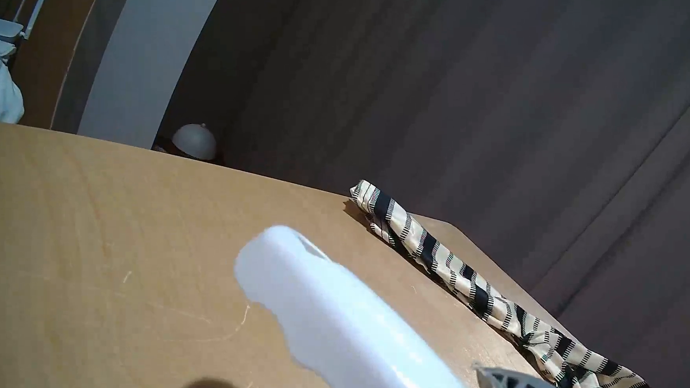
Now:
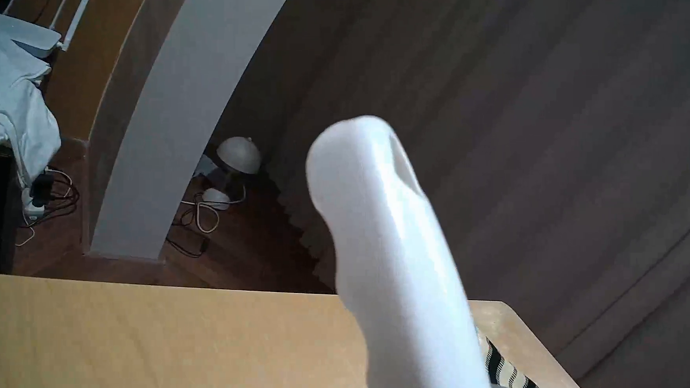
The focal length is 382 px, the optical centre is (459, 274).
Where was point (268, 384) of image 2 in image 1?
[192, 210]
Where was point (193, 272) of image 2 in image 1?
hidden
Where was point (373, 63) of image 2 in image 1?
[322, 40]
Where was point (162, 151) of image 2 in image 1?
[118, 134]
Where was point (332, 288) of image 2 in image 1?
hidden
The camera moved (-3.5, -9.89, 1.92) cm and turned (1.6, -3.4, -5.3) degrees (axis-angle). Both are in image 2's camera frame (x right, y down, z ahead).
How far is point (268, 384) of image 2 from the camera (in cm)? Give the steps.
Same point in image 1: (192, 210)
Lens distortion: too large to triangulate
Depth by eye ≈ 18.8 cm
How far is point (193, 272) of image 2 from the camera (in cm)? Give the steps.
Same point in image 1: hidden, so can't triangulate
Depth by eye ≈ 113.2 cm
